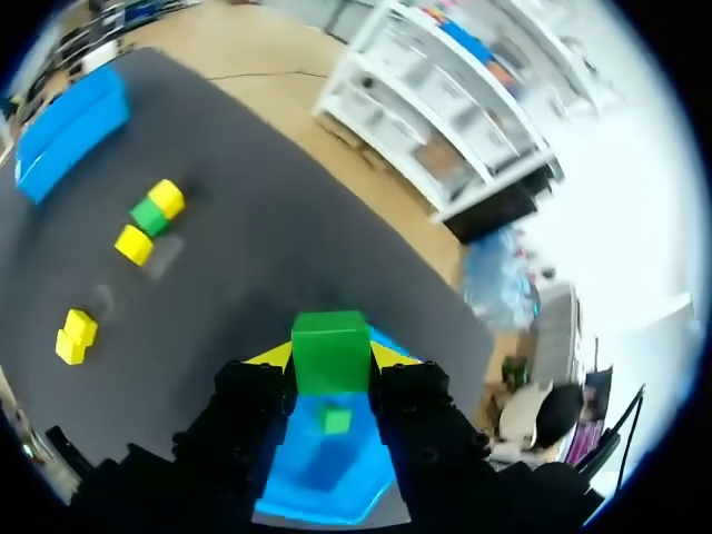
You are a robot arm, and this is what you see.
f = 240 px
1. camera to the spot at 460,99 longer than camera to the spot at 431,251? (Y/N)
N
2. Say the depth of the spot at 423,255. Answer in m.
around 1.42 m
3. how far away is the spot at 456,205 from the camera in this shot
Answer in m.
around 1.37 m
4. how far is it the spot at 337,234 to the spot at 423,255
Answer in m.
around 1.21 m
